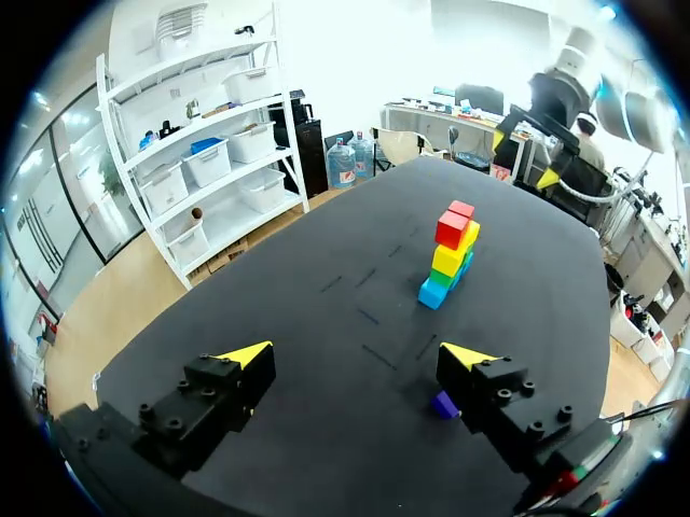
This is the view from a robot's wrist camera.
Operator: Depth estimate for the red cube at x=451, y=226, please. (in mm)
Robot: 231 mm
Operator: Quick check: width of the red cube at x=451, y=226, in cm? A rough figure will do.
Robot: 3 cm
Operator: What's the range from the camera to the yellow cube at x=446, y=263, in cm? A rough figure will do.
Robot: 25 cm
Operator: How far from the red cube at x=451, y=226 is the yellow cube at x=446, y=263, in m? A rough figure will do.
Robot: 0.04 m
